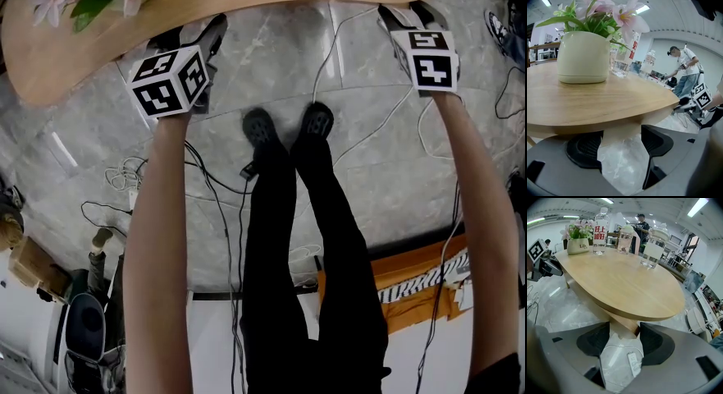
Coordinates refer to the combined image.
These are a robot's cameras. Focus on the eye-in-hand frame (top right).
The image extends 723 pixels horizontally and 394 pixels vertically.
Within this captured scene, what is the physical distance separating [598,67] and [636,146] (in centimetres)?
56.0

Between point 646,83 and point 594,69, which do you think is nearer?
point 594,69

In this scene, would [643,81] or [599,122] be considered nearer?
[599,122]

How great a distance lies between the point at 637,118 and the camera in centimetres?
6.7

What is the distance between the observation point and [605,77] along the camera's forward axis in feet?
0.323

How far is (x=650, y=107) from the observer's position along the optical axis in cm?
8.3

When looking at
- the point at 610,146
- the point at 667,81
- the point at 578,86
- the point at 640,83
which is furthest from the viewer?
the point at 667,81

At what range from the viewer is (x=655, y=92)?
0.161 metres

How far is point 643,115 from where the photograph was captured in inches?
2.69

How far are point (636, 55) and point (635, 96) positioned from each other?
361.3cm

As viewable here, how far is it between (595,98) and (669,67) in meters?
2.889

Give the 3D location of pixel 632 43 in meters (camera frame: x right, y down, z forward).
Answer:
(0.024, -0.159, 0.133)

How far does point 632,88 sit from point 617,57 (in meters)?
0.117

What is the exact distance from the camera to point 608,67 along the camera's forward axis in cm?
9.5

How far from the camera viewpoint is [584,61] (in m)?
0.056

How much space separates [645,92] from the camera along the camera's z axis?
0.426ft

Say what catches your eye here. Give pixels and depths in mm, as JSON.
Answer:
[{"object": "wooden desk", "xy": [592, 99], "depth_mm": 56}]

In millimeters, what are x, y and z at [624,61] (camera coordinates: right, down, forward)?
(0, -111, 161)
